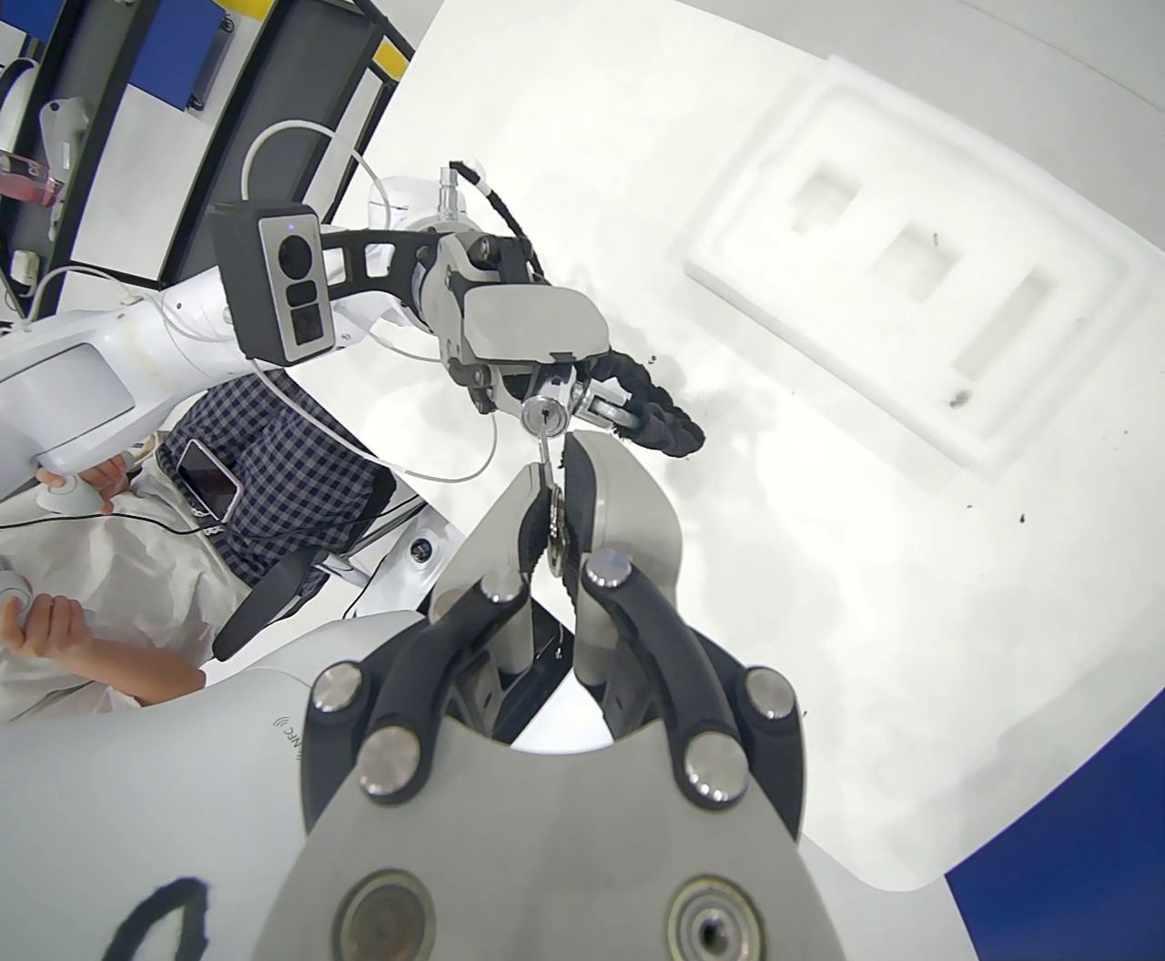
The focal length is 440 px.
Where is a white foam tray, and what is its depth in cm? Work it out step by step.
Location: (912, 255)
Opposite edges: (839, 376), (1000, 145)
Span in pixels = √((1000 − 839)² + (376 − 145)²) = 282 px
Actual span ≈ 22.0 cm
Depth = focal length × actual span ÷ span in pixels = 440 × 22.0 ÷ 282 = 34.3 cm
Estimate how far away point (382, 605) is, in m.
0.894
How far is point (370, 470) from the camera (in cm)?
70.4
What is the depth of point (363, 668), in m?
0.073
